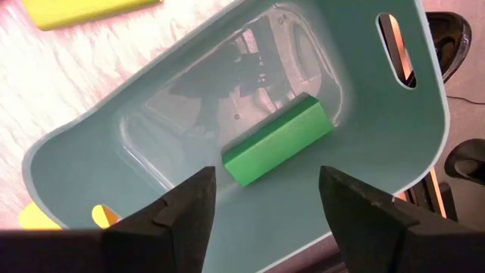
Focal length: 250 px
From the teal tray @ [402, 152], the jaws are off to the left as seen in the photo.
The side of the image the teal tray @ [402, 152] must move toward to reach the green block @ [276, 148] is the left.
